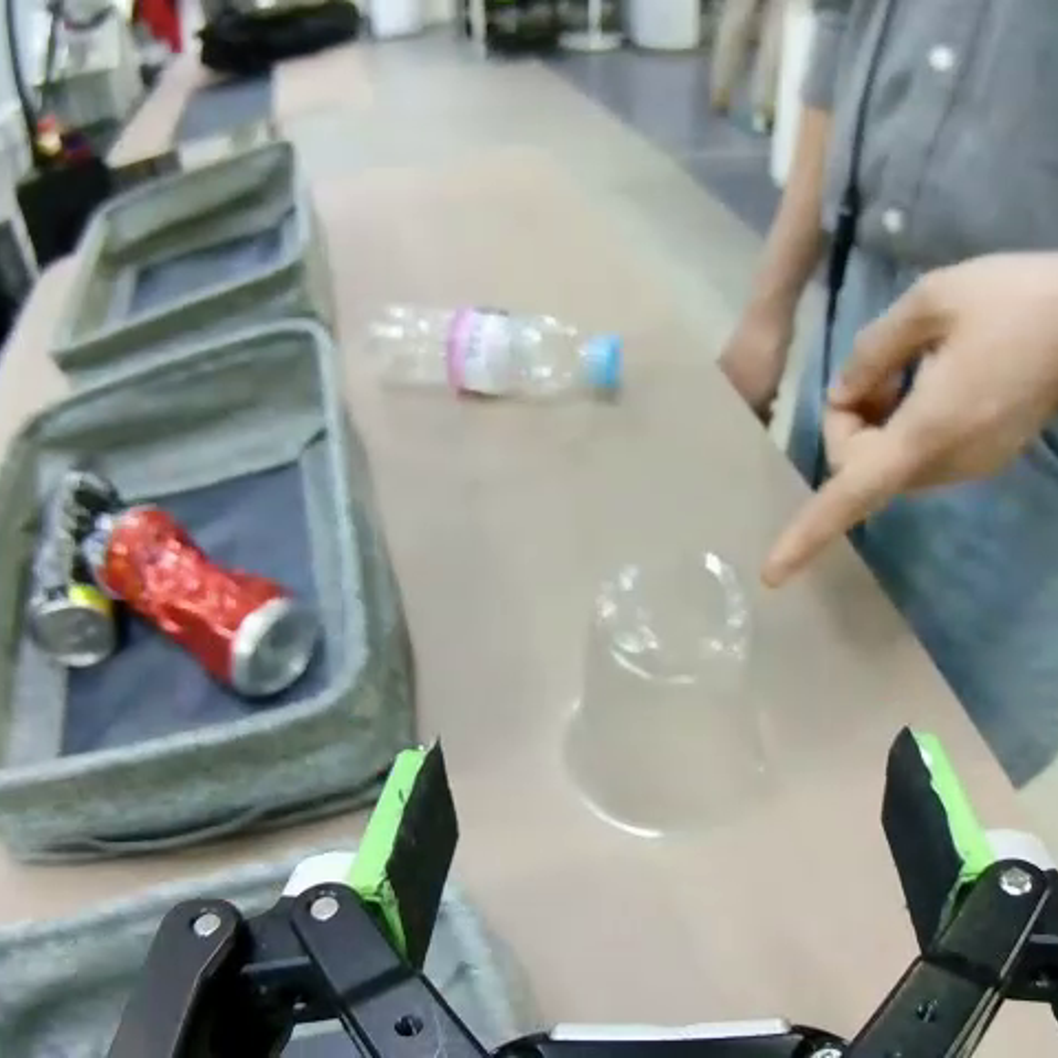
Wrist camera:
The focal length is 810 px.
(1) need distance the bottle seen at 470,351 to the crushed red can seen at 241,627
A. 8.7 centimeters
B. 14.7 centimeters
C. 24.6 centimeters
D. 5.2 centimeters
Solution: C
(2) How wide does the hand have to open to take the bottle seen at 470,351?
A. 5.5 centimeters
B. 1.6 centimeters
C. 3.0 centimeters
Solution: A
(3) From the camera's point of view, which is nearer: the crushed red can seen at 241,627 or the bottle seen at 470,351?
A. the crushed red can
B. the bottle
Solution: A
